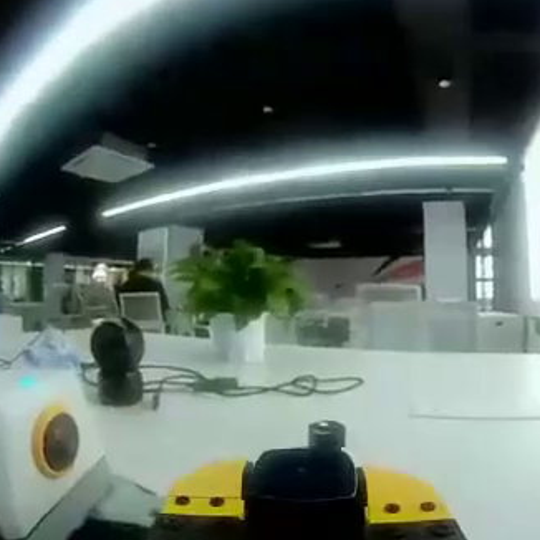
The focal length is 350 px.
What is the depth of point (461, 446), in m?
0.368
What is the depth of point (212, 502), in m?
0.079
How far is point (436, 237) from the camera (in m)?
4.821
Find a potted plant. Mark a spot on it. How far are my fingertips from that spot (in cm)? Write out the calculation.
Where the fingertips would meet: pixel (348, 444), depth ≈ 12.8 cm
Potted plant: pixel (241, 284), depth ≈ 87.1 cm
Forward = object depth - fingertip depth = 87.1 - 12.8 = 74.3 cm
Right of the fingertips ≈ -20.8 cm
Down from the fingertips ≈ -9.7 cm
Total distance = sqrt(forward^2 + right^2 + down^2) = sqrt(74.3^2 + (-20.8)^2 + (-9.7)^2) = 77.8 cm
